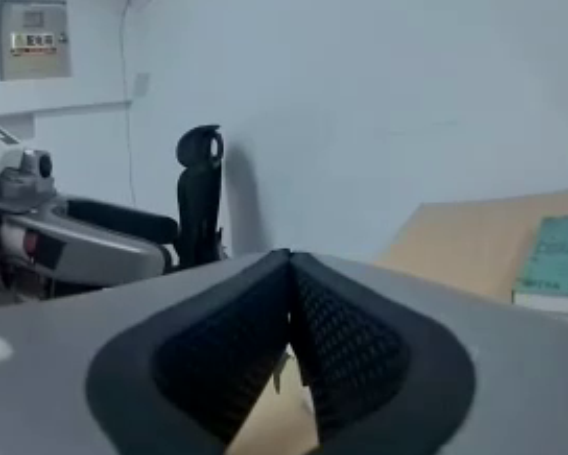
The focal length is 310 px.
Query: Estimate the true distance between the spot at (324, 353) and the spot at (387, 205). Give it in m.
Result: 1.019 m
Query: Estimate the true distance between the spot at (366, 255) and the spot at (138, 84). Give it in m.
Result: 1.746 m
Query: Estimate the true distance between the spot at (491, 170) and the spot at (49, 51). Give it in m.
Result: 2.337 m
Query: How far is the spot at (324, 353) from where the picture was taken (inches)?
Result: 4.0 in
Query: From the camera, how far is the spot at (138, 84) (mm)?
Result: 1839 mm
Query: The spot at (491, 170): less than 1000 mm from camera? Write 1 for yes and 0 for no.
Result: 1
